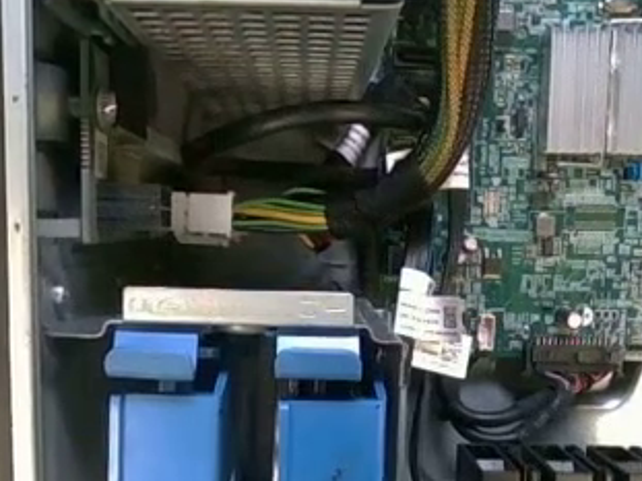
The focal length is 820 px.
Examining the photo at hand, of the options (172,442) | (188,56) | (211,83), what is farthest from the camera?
(211,83)

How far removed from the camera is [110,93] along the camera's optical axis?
17.6 cm

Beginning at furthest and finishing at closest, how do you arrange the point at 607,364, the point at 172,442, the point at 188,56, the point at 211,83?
the point at 607,364, the point at 211,83, the point at 188,56, the point at 172,442

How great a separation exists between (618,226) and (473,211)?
52mm

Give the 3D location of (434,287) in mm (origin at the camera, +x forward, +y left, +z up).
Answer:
(240, -33, -14)

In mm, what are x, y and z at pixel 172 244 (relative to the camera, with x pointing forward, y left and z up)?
(216, 39, -1)

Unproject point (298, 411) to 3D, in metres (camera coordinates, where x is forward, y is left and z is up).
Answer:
(0.156, 0.004, -0.033)

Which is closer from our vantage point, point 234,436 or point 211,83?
point 234,436

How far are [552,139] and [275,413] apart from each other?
0.542 feet

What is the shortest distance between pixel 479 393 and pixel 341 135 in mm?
107

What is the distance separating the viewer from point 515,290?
0.970ft

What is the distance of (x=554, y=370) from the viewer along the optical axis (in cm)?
29.3

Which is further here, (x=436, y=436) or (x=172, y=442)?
(x=436, y=436)

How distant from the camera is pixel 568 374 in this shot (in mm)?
292

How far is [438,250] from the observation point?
24.5 cm

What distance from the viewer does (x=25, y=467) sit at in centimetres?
14.2

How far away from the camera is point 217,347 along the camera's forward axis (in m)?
0.163

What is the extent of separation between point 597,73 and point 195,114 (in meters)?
0.143

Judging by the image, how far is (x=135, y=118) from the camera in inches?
7.28

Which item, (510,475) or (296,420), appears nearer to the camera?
(296,420)

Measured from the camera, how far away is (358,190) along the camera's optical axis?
0.227 meters

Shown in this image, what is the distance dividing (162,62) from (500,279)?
0.514 ft

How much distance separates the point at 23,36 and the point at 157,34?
0.103 ft
